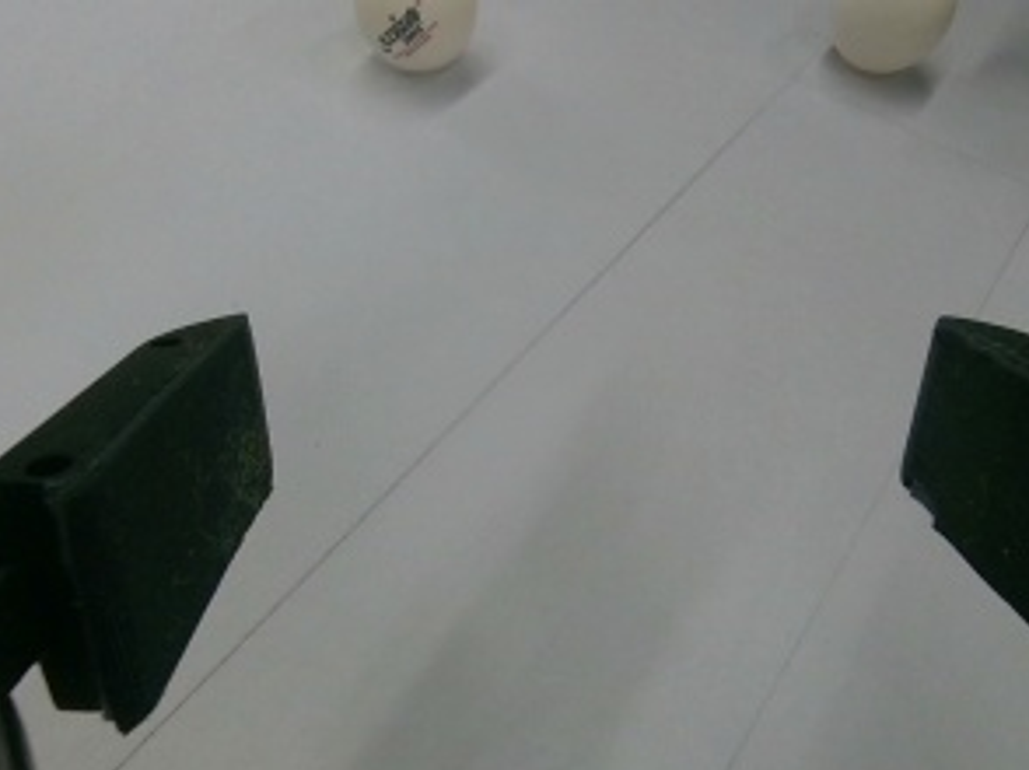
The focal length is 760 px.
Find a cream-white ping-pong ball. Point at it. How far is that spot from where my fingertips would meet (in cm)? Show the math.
Where the fingertips would meet: pixel (571, 387), depth: about 10.8 cm
Cream-white ping-pong ball: pixel (428, 43), depth: about 23.9 cm
Forward = object depth - fingertip depth = 23.9 - 10.8 = 13.1 cm
Right of the fingertips: about -3.9 cm
Down from the fingertips: about -11.4 cm
Straight-line distance = sqrt(forward^2 + right^2 + down^2) = sqrt(13.1^2 + (-3.9)^2 + (-11.4)^2) = 17.8 cm
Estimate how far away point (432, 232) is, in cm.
21.9
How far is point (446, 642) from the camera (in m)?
0.156
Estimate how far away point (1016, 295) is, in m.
0.221
